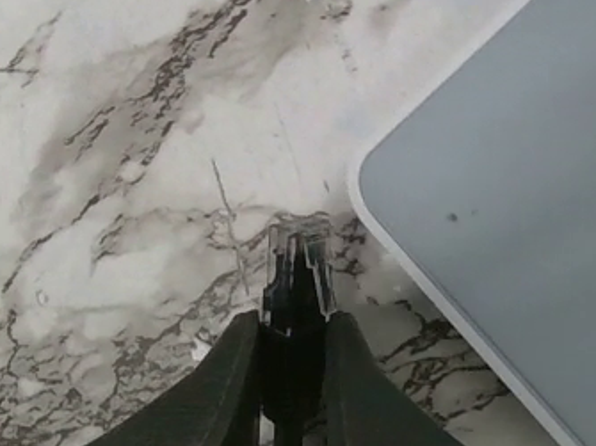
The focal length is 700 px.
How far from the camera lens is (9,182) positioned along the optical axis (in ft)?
0.58

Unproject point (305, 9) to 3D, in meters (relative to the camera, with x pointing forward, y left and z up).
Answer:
(0.155, -0.002, 0.047)

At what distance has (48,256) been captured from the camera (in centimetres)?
17.4

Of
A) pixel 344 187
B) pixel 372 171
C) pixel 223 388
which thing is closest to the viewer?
pixel 223 388

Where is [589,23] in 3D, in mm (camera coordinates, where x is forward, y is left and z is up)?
(118, -50, 34)

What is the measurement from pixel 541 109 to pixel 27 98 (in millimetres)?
123

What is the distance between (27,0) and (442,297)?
12.6cm

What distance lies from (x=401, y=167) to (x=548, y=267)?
0.03m

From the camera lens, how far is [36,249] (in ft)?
0.57

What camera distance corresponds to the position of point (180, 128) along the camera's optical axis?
16.4 cm

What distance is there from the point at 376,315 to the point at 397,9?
0.07 m

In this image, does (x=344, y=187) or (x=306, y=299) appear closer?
(x=306, y=299)

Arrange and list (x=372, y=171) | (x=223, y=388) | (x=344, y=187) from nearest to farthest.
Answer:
(x=223, y=388), (x=372, y=171), (x=344, y=187)

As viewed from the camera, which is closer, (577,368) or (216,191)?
(577,368)

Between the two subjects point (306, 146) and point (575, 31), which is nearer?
point (575, 31)

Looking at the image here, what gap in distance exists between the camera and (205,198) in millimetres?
162

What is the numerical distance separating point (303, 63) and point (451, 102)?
4.3 centimetres

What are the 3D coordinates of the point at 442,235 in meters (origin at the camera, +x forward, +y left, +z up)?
(0.125, -0.026, -0.002)

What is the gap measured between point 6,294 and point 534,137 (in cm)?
13.2

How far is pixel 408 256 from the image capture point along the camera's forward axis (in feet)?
0.42

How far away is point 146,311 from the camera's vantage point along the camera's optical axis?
16.6 centimetres

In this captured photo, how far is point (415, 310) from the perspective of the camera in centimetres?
14.8

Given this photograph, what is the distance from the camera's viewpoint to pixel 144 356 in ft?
0.55
